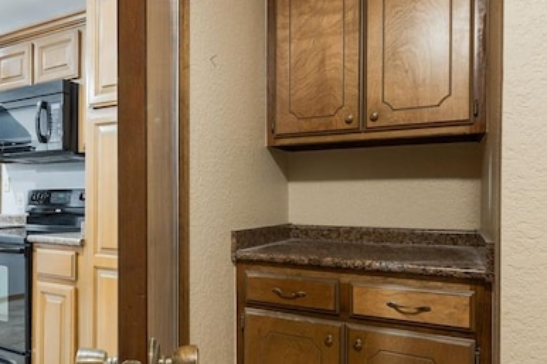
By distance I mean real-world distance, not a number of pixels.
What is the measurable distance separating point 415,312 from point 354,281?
22 cm

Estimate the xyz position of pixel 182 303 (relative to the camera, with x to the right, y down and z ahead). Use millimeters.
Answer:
(-290, 385, 1276)

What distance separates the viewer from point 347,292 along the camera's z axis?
1.55 meters

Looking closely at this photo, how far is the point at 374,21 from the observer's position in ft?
6.09

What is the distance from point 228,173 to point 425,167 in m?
0.98

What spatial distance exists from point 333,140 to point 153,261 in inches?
55.6

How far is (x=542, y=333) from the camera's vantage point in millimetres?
1212

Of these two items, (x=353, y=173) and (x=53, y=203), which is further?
(x=53, y=203)

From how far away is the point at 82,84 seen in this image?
244cm

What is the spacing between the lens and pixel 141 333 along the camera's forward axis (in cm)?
48

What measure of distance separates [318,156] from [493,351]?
1193 millimetres

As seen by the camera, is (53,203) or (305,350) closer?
(305,350)

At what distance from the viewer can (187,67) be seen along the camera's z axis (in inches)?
52.6

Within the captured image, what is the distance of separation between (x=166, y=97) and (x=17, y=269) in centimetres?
180

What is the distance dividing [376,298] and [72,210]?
2.14 meters

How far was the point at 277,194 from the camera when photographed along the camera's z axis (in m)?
2.14

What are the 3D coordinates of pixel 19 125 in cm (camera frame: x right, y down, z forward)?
(-163, -36, 251)

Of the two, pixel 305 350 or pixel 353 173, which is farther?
pixel 353 173

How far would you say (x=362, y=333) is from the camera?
1526 millimetres

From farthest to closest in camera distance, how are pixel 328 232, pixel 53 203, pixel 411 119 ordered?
pixel 53 203
pixel 328 232
pixel 411 119

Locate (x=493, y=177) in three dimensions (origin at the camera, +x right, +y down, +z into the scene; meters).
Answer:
(0.68, -0.01, 1.45)

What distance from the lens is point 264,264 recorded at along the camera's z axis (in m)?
1.67

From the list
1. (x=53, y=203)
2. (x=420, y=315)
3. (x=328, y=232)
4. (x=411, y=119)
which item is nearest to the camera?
(x=420, y=315)
